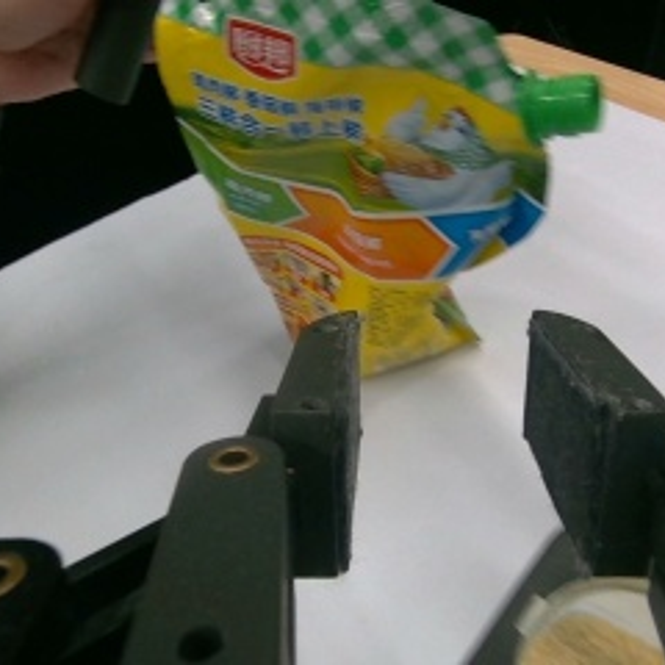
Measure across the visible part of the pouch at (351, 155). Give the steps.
Actual size ≈ 13.9 cm
Opposite edges: (157, 46), (512, 245)
Apparent size = sqrt((512 - 157)^2 + (245 - 46)^2) = 407 px
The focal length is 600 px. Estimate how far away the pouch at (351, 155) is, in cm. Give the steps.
Distance = focal length * actual size / apparent size = 600 * 13.9 / 407 = 20.5 cm
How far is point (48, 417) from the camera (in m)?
0.339
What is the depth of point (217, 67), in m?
0.188
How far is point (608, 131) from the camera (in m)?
0.437
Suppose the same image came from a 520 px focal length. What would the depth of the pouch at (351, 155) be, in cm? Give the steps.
Distance = focal length * actual size / apparent size = 520 * 13.9 / 407 = 17.8 cm
